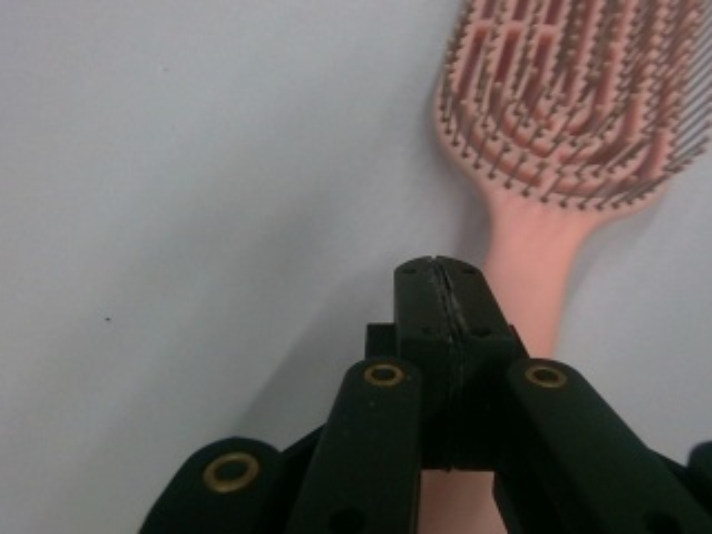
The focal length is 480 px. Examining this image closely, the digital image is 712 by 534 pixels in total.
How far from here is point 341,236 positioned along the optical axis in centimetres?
14.7

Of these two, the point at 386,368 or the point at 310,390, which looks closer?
the point at 386,368

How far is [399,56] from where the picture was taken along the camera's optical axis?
15.9cm

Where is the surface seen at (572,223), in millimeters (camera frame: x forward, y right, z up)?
(105, 49, 10)

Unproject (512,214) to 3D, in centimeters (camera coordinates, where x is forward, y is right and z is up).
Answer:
(10.7, 3.5, 1.2)

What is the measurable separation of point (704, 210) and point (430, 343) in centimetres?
11.7

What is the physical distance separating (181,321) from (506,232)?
0.315 ft

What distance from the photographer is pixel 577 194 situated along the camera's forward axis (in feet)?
0.366

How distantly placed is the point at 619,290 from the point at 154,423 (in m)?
0.138

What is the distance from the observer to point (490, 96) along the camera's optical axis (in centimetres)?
12.1

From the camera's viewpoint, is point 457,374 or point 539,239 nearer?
point 457,374

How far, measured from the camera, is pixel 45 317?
0.490 feet

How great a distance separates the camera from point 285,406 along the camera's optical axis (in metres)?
0.136

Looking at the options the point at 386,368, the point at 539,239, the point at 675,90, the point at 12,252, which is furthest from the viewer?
the point at 12,252

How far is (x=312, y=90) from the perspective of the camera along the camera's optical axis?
159 mm

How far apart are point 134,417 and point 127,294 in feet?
0.116

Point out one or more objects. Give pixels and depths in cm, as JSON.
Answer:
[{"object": "hairbrush", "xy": [575, 123], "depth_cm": 11.7}]

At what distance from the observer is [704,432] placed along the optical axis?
12.5 cm
